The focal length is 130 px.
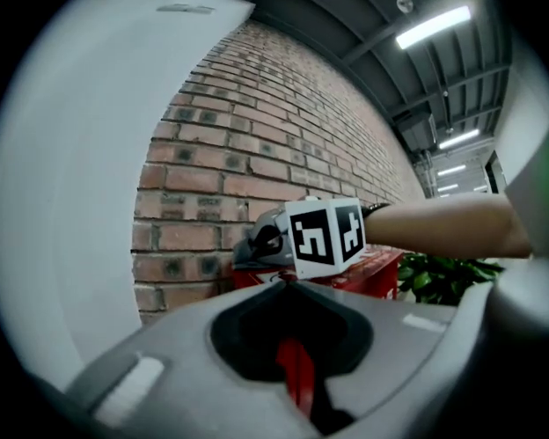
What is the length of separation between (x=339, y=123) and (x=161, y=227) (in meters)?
0.853

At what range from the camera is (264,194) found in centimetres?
32.1

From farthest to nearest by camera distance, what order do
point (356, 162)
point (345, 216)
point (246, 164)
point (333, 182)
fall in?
point (356, 162), point (333, 182), point (246, 164), point (345, 216)

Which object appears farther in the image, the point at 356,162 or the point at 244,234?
the point at 356,162

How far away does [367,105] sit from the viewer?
1091 mm

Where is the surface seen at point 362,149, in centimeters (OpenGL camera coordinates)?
(53.9, 42.7, -66.0)

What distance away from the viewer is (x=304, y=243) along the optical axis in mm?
133

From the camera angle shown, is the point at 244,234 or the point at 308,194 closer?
the point at 244,234

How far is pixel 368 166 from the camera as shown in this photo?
65.0 cm

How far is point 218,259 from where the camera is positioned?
256 millimetres

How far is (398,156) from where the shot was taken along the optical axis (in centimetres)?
135.7

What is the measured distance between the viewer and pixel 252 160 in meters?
0.317

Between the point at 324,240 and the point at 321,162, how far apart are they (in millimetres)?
419

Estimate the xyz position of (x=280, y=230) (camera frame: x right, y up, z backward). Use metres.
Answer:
(0.007, -0.013, -0.160)

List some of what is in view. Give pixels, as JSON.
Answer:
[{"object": "green plant", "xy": [442, 277]}]

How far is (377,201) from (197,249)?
874 millimetres

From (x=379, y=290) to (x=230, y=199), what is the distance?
13.38 inches

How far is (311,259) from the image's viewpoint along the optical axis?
0.421ft
